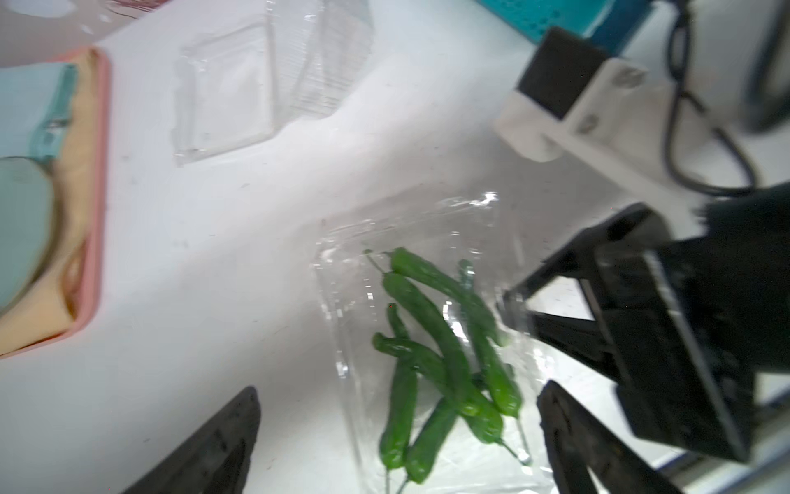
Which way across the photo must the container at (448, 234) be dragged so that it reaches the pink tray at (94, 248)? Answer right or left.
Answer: left
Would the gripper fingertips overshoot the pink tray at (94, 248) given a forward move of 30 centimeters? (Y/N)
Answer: Y
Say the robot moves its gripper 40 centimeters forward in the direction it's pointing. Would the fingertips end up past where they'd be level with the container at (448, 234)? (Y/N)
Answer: Y
